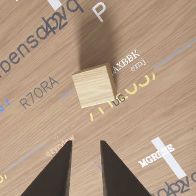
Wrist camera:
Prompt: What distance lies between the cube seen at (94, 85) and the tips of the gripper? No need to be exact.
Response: Close to 205 mm.

